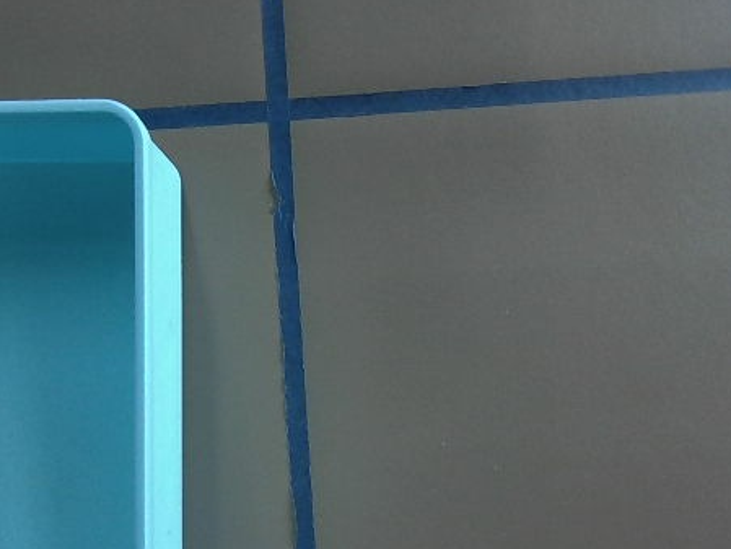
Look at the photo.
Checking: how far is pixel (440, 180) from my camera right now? ~0.357 m
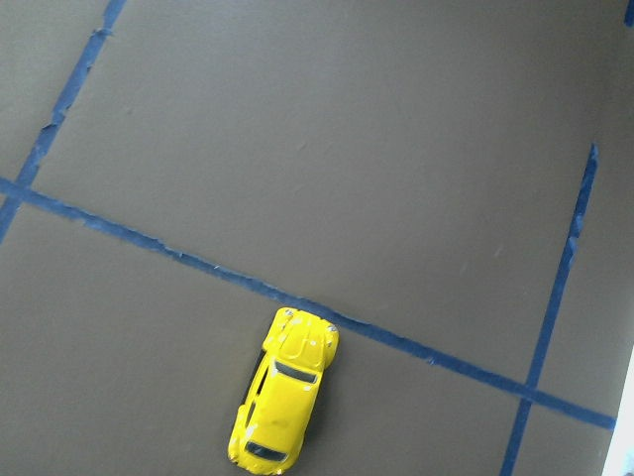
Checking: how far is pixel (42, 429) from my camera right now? ~0.291 m
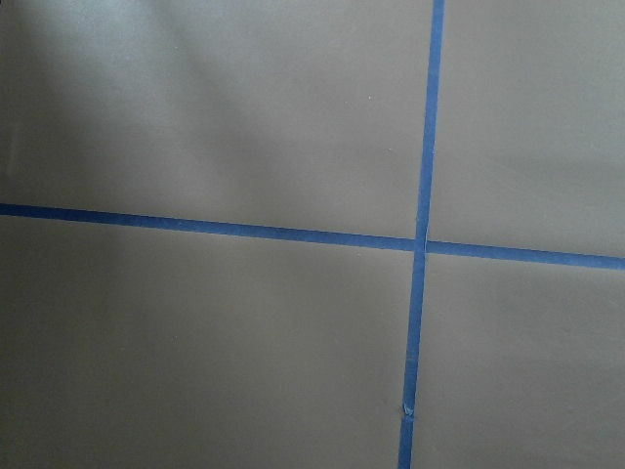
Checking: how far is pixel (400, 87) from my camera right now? ~0.386 m
